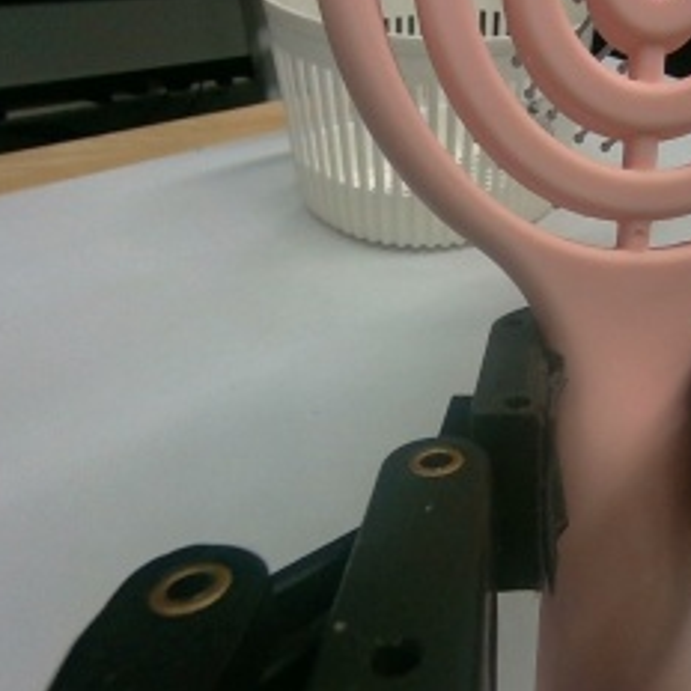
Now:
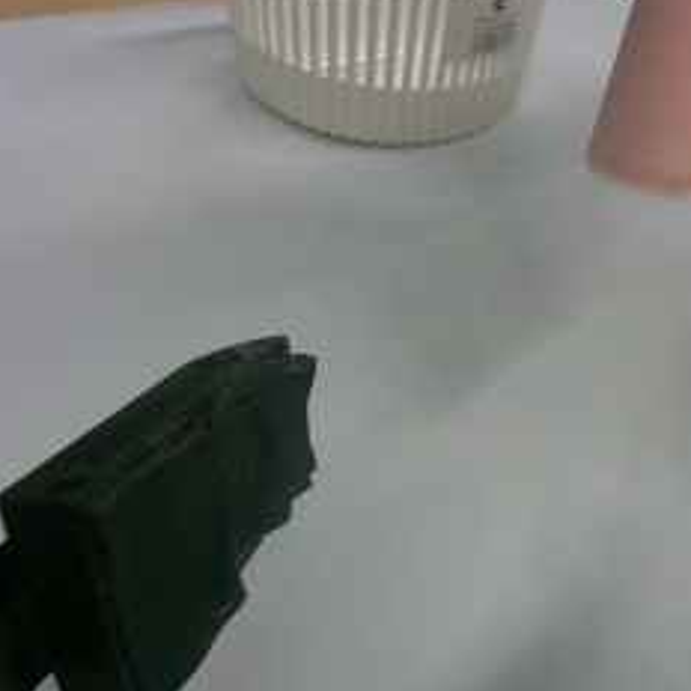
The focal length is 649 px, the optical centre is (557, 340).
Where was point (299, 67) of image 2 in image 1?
[350, 184]
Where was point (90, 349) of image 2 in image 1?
[152, 464]
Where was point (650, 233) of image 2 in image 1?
out of view
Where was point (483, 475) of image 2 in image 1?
hidden
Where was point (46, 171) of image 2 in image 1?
[129, 299]
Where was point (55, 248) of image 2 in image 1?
[130, 369]
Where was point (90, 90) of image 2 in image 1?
[173, 223]
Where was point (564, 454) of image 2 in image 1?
hidden
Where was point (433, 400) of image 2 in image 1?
hidden
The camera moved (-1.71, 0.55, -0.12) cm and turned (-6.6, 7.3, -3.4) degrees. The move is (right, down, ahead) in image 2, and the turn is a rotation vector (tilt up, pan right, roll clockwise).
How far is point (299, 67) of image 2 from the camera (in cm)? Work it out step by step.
Match in image 1: (350, 184)
Lens distortion: small
Without the rotation = (350, 184) rotated by (6.6, -7.3, 3.4) degrees = (258, 76)
Parallax in x = 258 - 299 = -41 px
Pixels from centre = 258 - 557 = -299 px
Depth = (focal length × move right - pixels from centre × move ahead) / parallax = (649 × (-1.71) - (-299) × (-0.12)) / (-41) = (-1109.79 - 35.88) / (-41) = -1145.67 / (-41) = 27.9 cm
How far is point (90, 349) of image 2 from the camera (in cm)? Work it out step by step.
Match in image 1: (152, 464)
Lens distortion: small
Without the rotation = (152, 464) rotated by (6.6, -7.3, 3.4) degrees = (28, 367)
Parallax in x = 28 - 90 = -62 px
Pixels from centre = 28 - 557 = -529 px
Depth = (focal length × move right - pixels from centre × move ahead) / parallax = (649 × (-1.71) - (-529) × (-0.12)) / (-62) = (-1109.79 - 63.48) / (-62) = -1173.27 / (-62) = 18.9 cm
